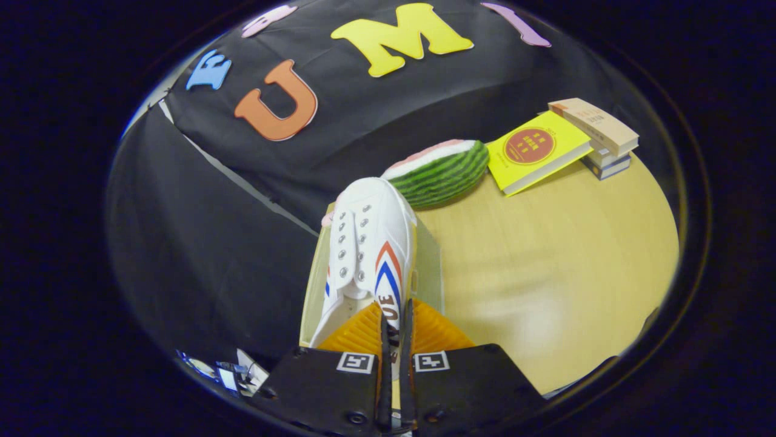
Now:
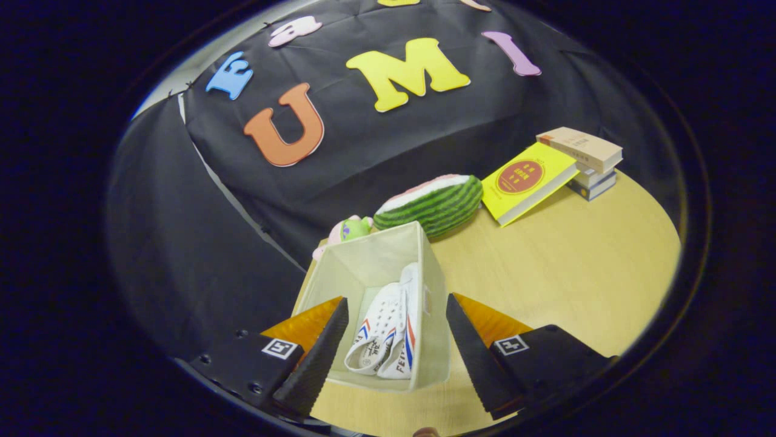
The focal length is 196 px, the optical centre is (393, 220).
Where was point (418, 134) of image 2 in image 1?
[419, 96]
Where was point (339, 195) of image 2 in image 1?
[342, 161]
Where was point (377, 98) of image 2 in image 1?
[370, 64]
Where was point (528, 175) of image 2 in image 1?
[538, 145]
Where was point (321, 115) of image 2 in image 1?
[311, 86]
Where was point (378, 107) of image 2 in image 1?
[372, 72]
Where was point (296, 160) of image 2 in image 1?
[293, 133]
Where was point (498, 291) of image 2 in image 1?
[496, 266]
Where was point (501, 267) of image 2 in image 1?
[501, 241]
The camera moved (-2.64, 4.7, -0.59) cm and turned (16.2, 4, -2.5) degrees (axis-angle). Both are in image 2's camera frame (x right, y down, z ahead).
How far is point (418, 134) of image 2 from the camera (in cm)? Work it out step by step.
Same point in image 1: (419, 96)
Lens distortion: too large to triangulate
Depth by eye ≈ 57.9 cm
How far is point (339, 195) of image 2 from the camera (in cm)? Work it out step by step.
Same point in image 1: (342, 161)
Lens distortion: too large to triangulate
Depth by eye ≈ 71.3 cm
